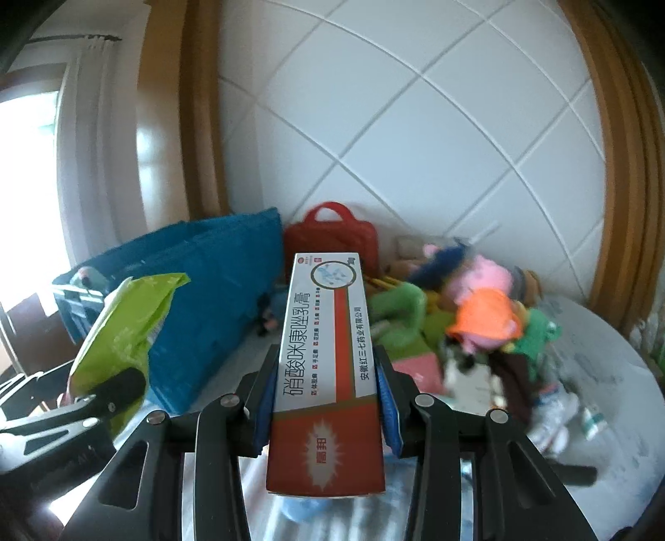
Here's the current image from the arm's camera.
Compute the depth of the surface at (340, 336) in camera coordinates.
Around 11.5 centimeters.
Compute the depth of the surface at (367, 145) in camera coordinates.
Around 72.7 centimeters.
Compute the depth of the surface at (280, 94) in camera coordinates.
Around 71.3 centimeters.
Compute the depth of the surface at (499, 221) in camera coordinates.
Around 69.6 centimeters.
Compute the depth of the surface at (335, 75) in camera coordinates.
Around 64.4 centimeters.
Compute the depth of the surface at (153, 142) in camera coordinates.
Around 73.8 centimeters.
